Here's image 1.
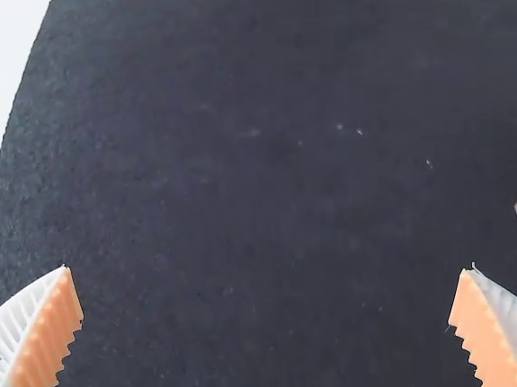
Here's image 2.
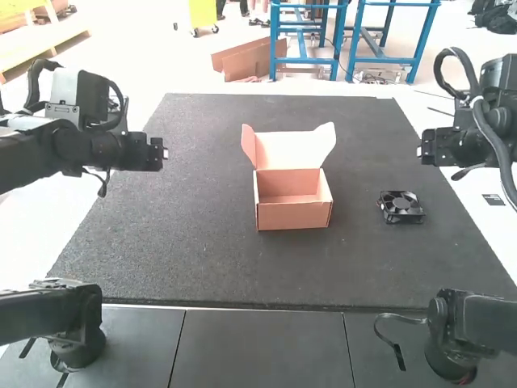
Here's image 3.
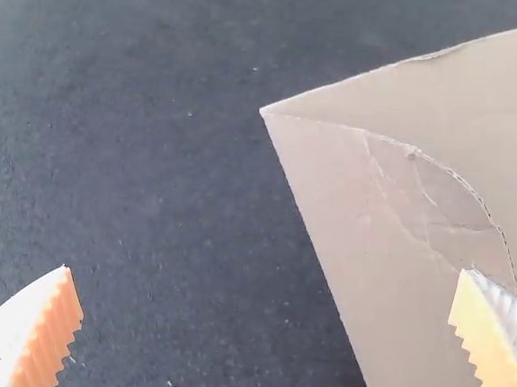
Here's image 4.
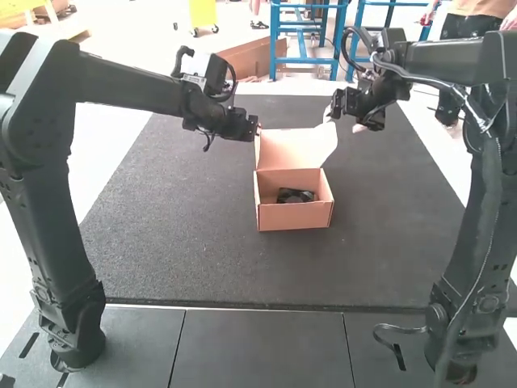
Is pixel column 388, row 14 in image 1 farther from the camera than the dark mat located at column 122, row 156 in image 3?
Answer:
yep
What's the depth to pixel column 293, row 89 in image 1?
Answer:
~15.9 in
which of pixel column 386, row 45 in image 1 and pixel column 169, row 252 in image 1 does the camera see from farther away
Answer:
pixel column 386, row 45 in image 1
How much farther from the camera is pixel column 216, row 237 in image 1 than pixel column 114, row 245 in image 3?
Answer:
2.0 in
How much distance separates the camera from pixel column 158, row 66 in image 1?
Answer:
~16.3 in
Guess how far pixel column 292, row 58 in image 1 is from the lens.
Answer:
~16.6 in
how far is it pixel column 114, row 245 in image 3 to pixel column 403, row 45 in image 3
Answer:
~10.8 in
